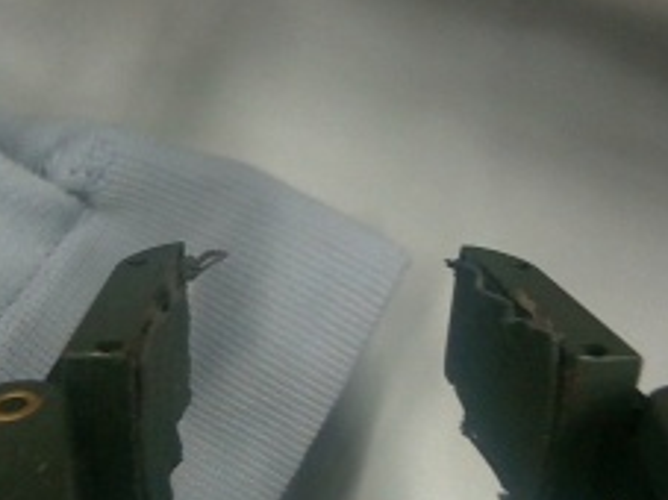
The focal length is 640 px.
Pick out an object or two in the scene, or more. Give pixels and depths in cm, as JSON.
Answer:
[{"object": "ribbed hem", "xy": [286, 307], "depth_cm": 13.9}]

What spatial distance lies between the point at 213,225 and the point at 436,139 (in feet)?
0.199

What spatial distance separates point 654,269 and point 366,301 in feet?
0.232

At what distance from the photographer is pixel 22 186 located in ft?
0.437

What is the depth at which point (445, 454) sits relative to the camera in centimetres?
13.7

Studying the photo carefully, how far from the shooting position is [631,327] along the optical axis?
0.506ft

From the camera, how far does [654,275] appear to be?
0.524ft

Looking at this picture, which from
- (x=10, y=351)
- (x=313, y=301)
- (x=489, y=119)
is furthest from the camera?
(x=489, y=119)

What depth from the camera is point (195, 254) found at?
0.449ft

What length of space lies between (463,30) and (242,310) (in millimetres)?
98

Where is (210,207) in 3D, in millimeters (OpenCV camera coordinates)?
(-28, -10, 142)

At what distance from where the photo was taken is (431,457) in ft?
0.446

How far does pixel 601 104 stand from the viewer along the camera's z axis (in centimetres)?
17.5

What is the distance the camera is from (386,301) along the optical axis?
0.479ft

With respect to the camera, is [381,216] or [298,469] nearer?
[298,469]

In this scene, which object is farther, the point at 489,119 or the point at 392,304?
the point at 489,119

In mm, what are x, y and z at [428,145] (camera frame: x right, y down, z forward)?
(23, -26, 162)

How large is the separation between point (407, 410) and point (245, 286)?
4.4cm
